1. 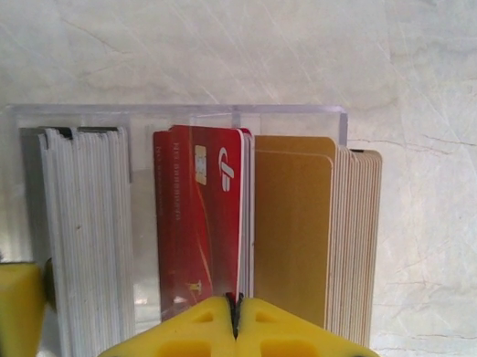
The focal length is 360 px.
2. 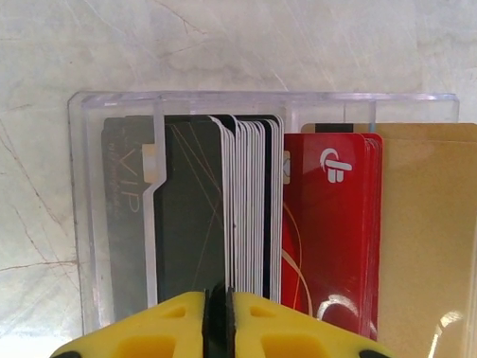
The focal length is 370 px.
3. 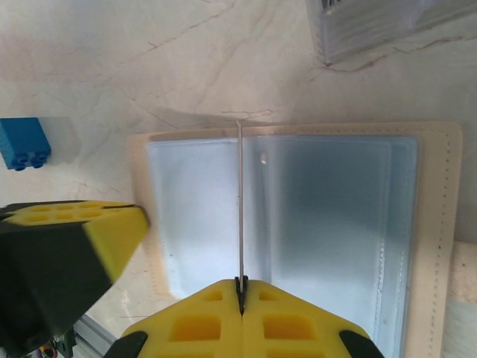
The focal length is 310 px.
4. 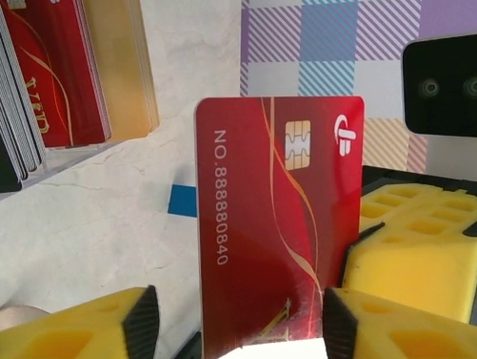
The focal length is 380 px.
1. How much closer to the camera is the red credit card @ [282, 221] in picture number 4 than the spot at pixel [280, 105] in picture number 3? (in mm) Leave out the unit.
57
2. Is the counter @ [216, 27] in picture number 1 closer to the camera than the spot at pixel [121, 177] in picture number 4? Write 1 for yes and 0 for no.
1
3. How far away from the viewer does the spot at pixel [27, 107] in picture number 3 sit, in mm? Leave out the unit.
312
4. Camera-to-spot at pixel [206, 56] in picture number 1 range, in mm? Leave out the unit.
159
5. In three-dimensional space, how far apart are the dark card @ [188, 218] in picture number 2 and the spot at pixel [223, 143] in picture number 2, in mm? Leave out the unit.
22
